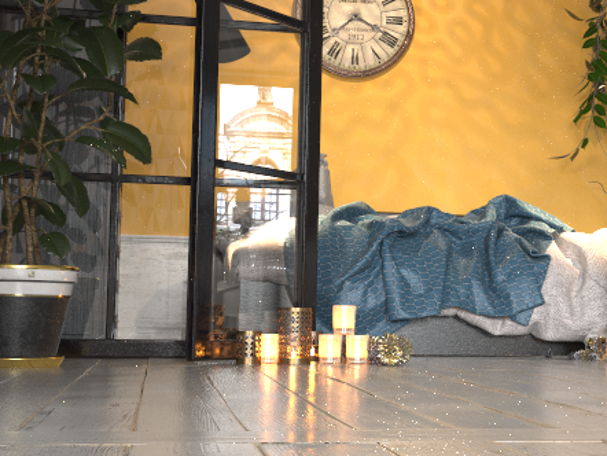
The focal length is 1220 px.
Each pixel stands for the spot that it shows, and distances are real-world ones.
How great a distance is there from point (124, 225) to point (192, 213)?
0.51 metres

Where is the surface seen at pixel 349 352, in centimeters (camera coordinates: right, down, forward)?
(16, 42, 409)

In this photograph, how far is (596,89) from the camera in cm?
705

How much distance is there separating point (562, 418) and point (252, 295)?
89.6 inches

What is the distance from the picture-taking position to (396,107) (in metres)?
7.28

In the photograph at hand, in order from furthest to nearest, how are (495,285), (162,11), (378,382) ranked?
(495,285) → (162,11) → (378,382)

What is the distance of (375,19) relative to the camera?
726cm

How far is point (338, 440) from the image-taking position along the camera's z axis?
5.33 feet

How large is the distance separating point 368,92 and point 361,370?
378 cm

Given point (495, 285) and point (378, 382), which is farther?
point (495, 285)

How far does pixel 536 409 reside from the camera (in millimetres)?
2188

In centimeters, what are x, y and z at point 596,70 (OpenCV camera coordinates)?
(166, -90, 678)

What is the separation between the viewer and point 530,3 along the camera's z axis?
24.3ft

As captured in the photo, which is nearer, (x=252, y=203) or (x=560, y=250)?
(x=252, y=203)

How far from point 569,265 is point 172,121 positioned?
1.78 m

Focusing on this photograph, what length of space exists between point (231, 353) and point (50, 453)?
2633 millimetres

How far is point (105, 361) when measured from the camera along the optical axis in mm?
4099

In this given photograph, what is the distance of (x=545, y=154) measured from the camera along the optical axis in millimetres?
7369

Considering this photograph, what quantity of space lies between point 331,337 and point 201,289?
462 mm

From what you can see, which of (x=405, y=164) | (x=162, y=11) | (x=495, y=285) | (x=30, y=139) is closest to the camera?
(x=30, y=139)

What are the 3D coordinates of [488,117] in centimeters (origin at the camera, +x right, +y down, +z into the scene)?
(112, -68, 734)

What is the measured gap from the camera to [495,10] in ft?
24.2

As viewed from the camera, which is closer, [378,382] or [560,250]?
[378,382]
